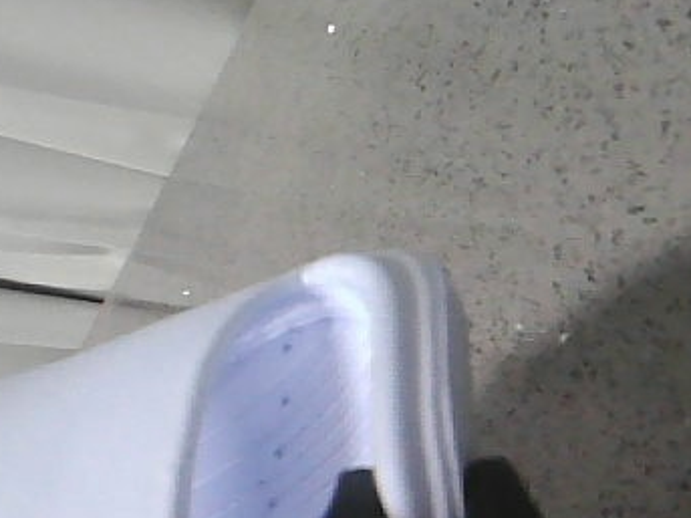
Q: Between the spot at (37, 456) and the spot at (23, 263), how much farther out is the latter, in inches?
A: 29.7
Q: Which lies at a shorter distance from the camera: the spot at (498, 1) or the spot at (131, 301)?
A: spot at (498, 1)
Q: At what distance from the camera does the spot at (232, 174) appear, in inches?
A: 24.9
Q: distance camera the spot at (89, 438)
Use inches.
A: 6.4
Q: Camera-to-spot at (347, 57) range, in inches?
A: 18.8
